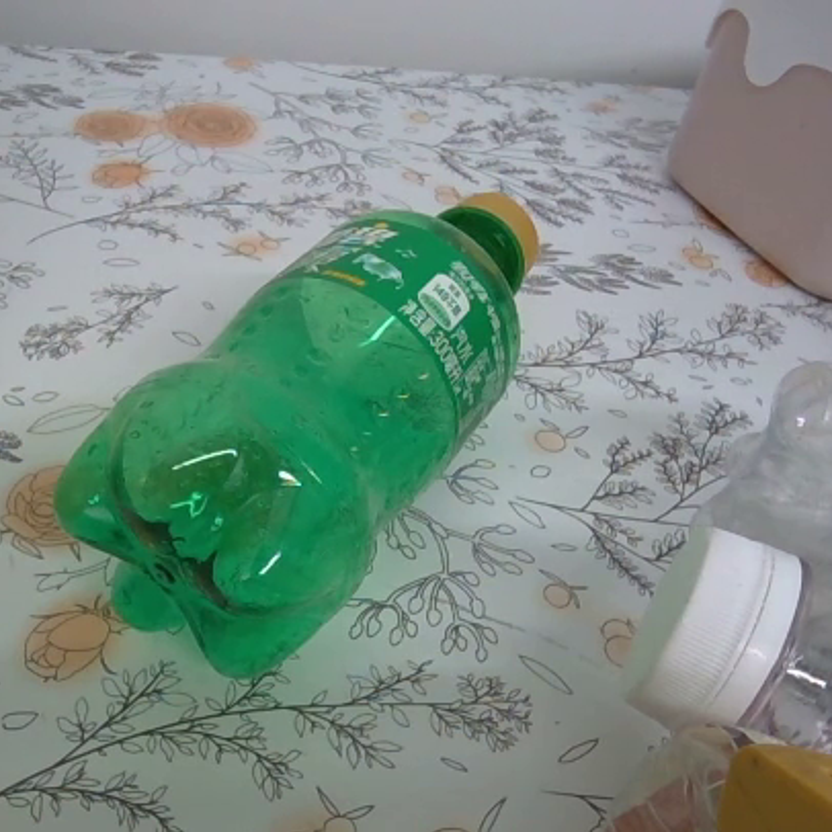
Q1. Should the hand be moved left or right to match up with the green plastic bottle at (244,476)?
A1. left

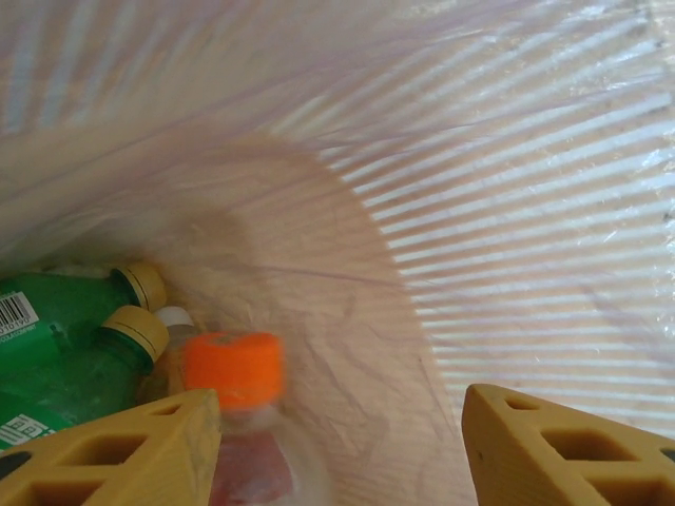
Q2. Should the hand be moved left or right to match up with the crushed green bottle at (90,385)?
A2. left

